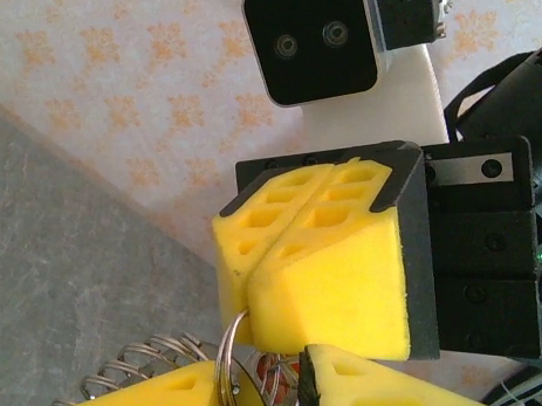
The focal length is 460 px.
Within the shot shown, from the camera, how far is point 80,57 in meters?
0.617

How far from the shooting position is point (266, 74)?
16.8 cm

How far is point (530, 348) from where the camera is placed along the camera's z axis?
0.464ft

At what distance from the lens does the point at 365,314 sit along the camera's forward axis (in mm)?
98

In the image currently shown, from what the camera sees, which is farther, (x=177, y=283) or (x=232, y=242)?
(x=177, y=283)

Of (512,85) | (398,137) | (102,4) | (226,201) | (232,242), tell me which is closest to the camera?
(232,242)

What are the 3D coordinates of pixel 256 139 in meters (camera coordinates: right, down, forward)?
(-0.020, -0.088, 0.640)

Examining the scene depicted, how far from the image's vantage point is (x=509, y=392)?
766mm

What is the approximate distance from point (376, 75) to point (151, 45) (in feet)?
1.674

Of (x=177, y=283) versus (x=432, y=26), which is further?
(x=177, y=283)

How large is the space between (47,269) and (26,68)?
308 mm

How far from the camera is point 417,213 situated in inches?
4.63

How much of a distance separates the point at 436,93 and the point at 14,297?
460 millimetres

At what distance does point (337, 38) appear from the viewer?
0.152 m

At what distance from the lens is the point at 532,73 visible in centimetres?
20.6

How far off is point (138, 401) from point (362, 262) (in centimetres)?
5.1

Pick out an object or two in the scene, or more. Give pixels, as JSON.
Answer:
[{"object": "thin metal keyring", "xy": [225, 367]}, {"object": "key", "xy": [282, 371]}]

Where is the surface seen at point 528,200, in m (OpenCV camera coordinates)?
(0.081, -0.001, 0.145)
